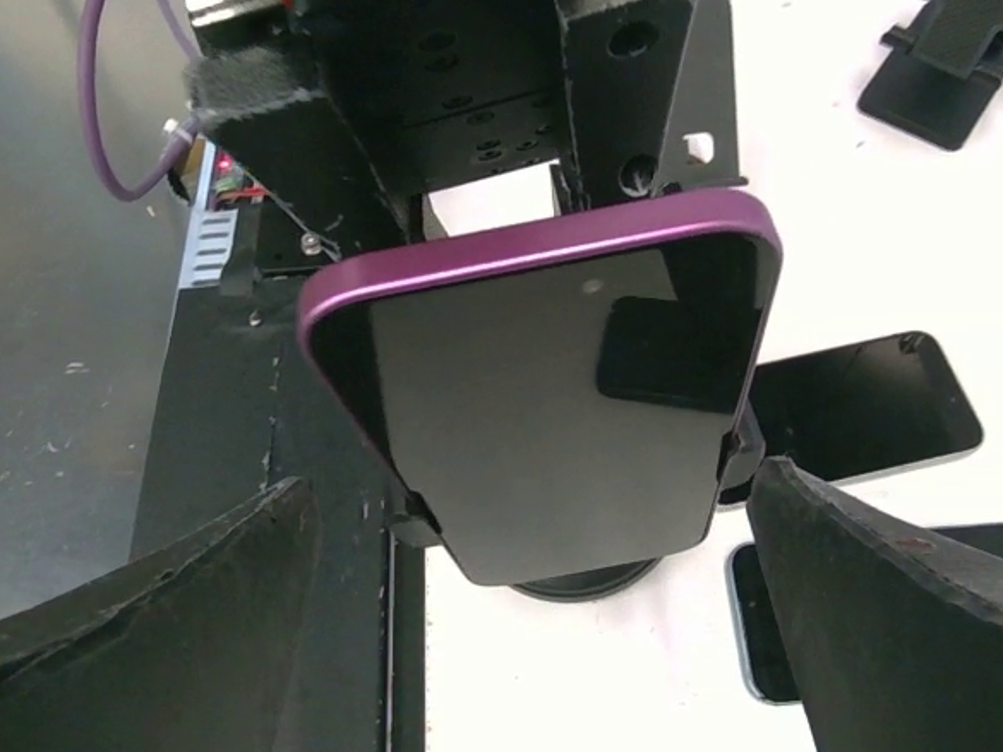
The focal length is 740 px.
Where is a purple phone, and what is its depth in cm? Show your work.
Position in the image: (532, 352)
Edge pixels: (366, 433), (754, 358)
Size in pixels = √((754 - 366)² + (433 - 358)²) = 395 px
Physical size ≈ 6.9 cm
Depth = focal length · physical size / size in pixels = 740 · 6.9 / 395 = 12.9 cm
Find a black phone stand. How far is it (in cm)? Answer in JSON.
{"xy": [931, 89], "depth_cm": 45.8}
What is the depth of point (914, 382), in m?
0.385
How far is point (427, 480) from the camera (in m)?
0.151
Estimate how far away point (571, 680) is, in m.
0.331
